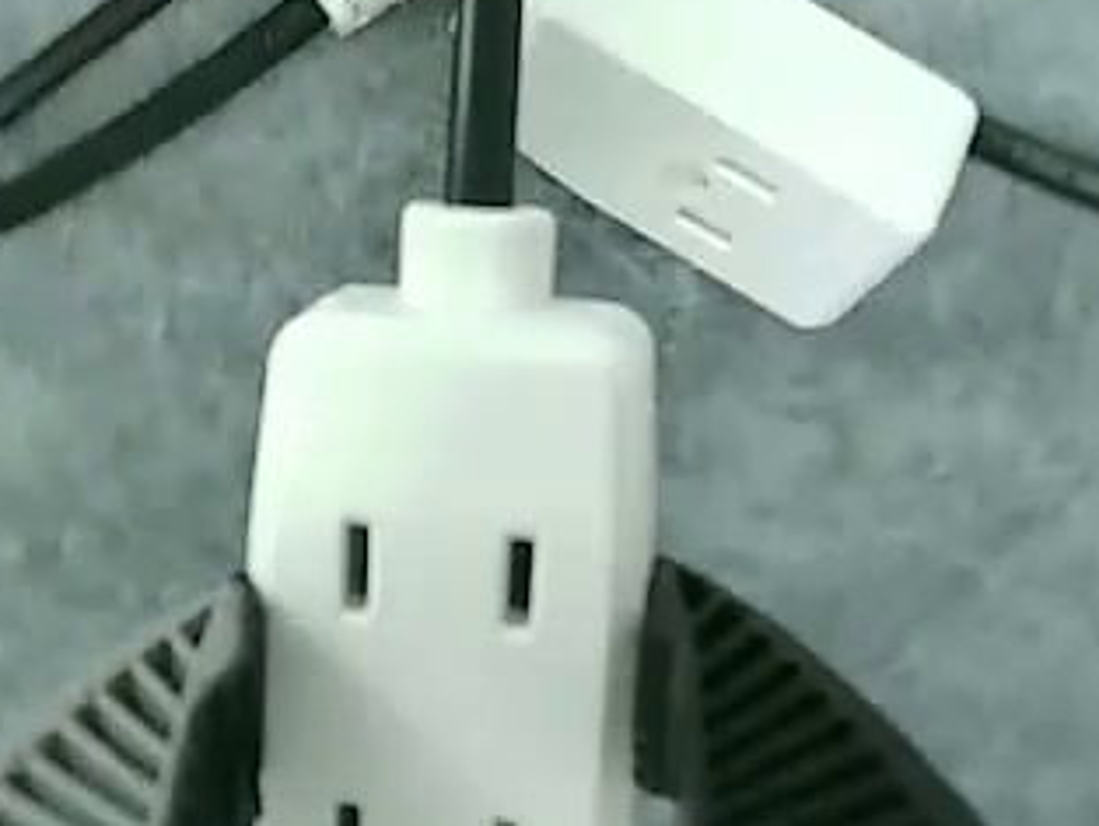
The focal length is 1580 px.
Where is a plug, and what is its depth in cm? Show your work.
Position in the image: (453, 530)
Edges: (249, 567), (640, 596)
Size in the image = √((640 − 249)² + (596 − 567)²) = 392 px
Real size ≈ 3.1 cm
Distance = focal length × real size / size in the image = 1580 × 3.1 / 392 = 12.5 cm
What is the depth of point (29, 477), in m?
0.173
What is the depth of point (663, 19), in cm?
16.7
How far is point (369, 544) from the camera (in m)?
0.128
